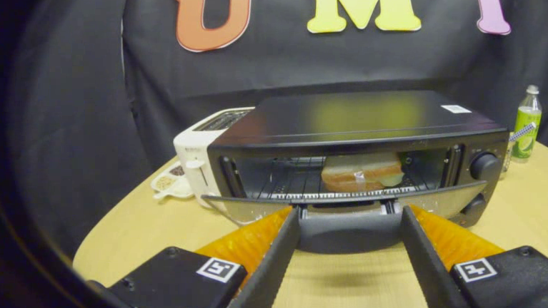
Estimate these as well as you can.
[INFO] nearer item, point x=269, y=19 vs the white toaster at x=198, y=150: The white toaster at x=198, y=150
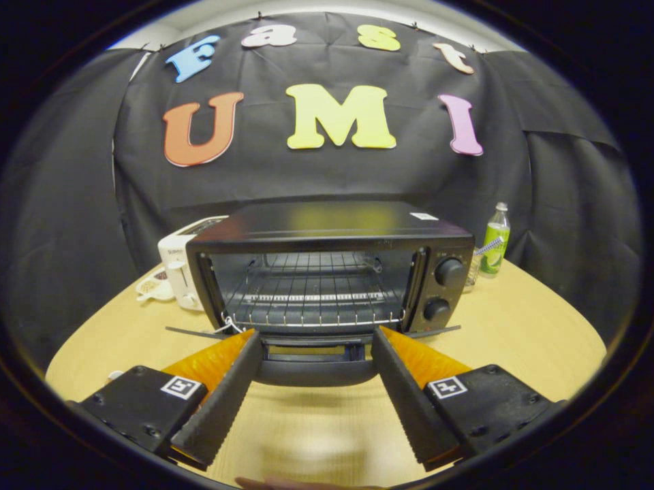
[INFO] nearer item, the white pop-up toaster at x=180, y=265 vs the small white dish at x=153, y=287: The white pop-up toaster
